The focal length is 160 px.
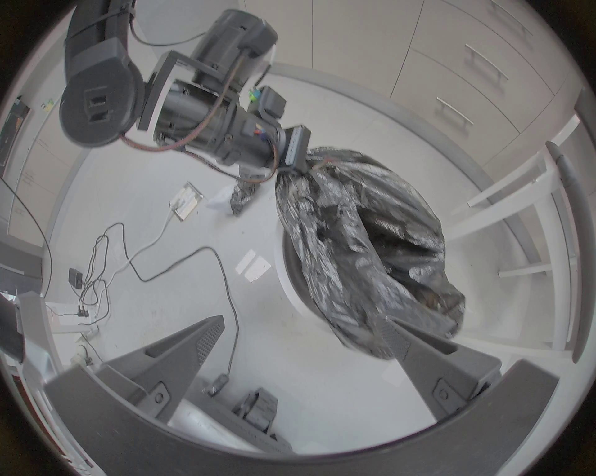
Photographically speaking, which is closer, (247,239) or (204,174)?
(247,239)

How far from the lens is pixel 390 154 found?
506 mm

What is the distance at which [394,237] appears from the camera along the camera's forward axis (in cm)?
20.7

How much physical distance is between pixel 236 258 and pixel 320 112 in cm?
66.7

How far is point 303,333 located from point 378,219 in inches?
13.32

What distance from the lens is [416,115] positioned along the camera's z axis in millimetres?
441

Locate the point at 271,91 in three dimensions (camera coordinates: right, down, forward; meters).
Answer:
(-0.029, -0.162, 0.138)

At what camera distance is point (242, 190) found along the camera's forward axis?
420 millimetres

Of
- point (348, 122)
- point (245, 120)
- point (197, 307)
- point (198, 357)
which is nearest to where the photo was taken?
point (198, 357)

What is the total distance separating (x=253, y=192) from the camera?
44.9cm

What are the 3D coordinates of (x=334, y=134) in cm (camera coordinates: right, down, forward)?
(14.0, -39.1, 53.5)

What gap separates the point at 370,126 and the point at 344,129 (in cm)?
12.2

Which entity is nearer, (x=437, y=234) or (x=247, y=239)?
(x=437, y=234)

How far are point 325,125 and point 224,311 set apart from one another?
73.8 centimetres

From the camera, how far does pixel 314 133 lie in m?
0.541

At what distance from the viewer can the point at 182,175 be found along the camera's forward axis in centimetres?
52.3

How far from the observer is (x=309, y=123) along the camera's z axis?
21.88 inches

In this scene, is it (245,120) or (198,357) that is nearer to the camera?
(198,357)

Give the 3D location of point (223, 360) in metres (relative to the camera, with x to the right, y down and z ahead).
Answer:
(-0.211, 0.346, 0.363)

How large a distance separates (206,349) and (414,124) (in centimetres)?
88.4

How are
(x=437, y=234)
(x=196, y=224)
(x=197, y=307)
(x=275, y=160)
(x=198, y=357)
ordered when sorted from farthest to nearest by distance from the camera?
(x=196, y=224) → (x=197, y=307) → (x=437, y=234) → (x=275, y=160) → (x=198, y=357)

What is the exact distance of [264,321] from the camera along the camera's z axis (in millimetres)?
391

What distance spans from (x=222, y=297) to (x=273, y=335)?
0.579 feet
